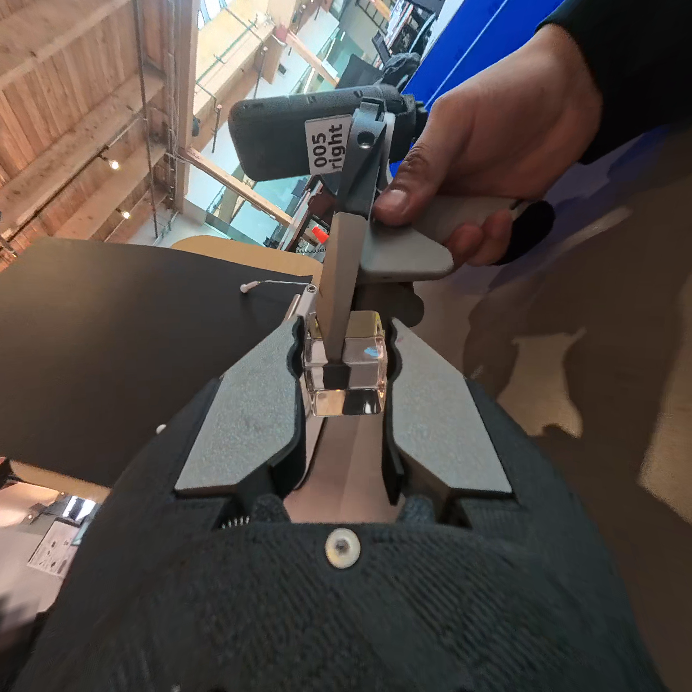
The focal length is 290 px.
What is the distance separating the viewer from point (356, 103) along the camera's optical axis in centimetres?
18.1

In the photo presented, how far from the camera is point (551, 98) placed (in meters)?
0.141

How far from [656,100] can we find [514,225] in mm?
76

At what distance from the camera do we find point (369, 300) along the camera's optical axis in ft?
0.619

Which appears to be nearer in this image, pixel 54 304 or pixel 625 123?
pixel 625 123

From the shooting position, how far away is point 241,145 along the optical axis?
18.5 cm

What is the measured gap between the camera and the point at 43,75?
2851mm

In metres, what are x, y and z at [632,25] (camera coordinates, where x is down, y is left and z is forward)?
(-0.142, -0.127, 0.129)

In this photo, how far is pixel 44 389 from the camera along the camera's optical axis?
0.983 feet

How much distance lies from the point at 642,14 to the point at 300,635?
24.4cm

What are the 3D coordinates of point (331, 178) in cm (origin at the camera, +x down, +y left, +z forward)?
(-150.2, 12.8, 261.0)

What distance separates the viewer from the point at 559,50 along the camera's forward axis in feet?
0.450

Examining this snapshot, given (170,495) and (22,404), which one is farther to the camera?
(22,404)

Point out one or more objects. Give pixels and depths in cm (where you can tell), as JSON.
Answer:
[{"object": "clear cube", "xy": [361, 374]}, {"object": "blue bin", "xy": [468, 56], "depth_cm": 22.9}]

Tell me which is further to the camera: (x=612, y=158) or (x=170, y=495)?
(x=612, y=158)

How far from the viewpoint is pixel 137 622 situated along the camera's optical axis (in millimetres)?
42

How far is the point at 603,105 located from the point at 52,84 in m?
4.955

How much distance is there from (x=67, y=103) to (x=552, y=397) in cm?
525.8
